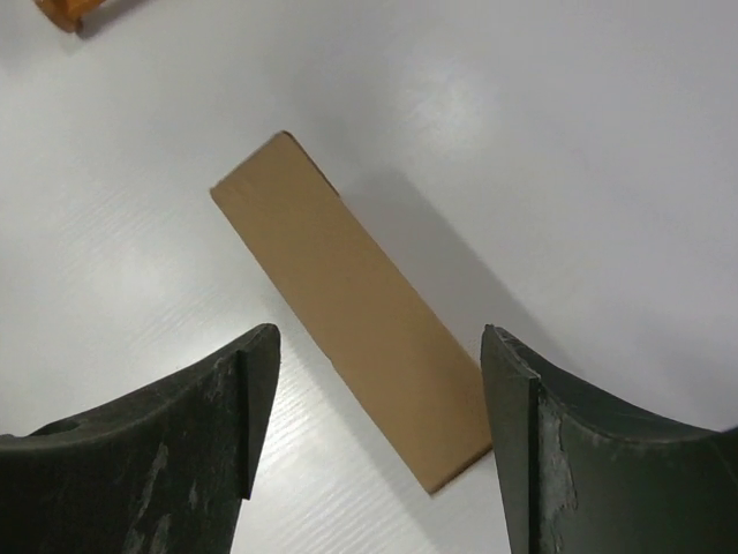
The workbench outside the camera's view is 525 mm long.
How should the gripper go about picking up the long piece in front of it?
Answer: Line the jaws up across its narrow side and close gently, since it looks like cardboard and could be crushed.
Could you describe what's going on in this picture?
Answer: A plain brown, oblong, cardboard-like block lies diagonally on a pale, shiny surface, casting a soft shadow. Two dark gripper fingers reach in from the bottom corners, and part of an orange object shows at the top left.
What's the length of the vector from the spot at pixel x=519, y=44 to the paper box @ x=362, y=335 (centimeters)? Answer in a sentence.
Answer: The paper box @ x=362, y=335 lies at a distance from the spot at pixel x=519, y=44 of about 24.1 cm.
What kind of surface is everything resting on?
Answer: It's a smooth, whitish surface with a slight shine that reflects the light.
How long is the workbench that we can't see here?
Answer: The workbench is 525 mm long.
